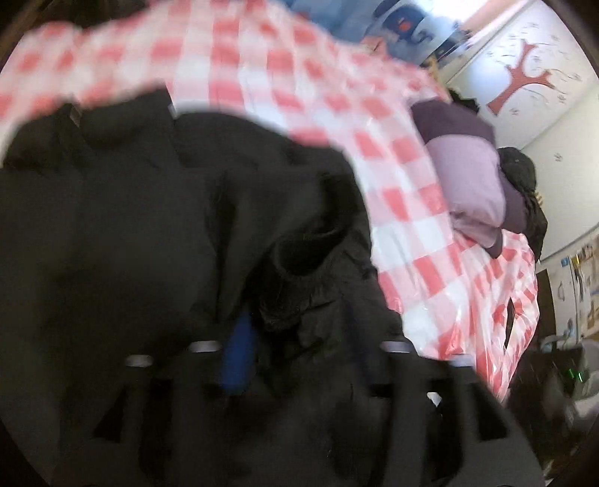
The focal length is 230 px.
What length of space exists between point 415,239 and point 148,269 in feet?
0.998

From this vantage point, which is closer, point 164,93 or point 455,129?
point 164,93

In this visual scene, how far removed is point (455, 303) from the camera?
10.99 inches

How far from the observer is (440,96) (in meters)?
0.648

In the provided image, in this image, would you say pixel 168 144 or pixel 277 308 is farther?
pixel 168 144

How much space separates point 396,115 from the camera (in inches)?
15.75

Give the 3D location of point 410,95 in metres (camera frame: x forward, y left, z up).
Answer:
(0.526, -0.336, 0.449)

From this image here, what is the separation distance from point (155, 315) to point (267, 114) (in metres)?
0.280

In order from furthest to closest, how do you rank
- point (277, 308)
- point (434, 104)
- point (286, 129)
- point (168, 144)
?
point (434, 104), point (286, 129), point (168, 144), point (277, 308)

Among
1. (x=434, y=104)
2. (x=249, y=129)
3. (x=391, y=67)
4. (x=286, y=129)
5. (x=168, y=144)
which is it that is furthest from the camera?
(x=391, y=67)

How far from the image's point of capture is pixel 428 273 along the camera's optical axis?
272 millimetres

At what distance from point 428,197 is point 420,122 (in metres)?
0.250

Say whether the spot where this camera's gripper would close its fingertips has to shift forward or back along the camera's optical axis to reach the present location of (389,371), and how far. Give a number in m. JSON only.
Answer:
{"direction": "back", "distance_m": 0.065}

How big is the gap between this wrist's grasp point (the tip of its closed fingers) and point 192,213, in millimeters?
88

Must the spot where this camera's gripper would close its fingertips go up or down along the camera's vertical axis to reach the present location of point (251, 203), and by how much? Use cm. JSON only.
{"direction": "up", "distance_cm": 6.1}

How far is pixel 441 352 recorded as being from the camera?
0.764 feet

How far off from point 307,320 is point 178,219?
0.324ft

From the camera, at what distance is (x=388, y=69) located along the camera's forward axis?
0.598m

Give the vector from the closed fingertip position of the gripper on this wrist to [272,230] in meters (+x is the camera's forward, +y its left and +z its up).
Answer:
(0.006, 0.015, 0.043)

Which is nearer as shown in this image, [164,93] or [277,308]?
[277,308]

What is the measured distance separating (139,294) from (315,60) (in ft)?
1.627

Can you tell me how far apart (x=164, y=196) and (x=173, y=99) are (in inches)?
7.29

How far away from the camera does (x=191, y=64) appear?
24.0cm

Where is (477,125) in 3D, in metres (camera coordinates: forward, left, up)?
(0.368, -0.428, 0.285)

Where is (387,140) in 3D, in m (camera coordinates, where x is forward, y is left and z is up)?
(0.373, -0.165, 0.194)

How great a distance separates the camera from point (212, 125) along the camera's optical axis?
0.196 metres

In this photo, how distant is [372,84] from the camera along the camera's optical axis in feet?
1.426
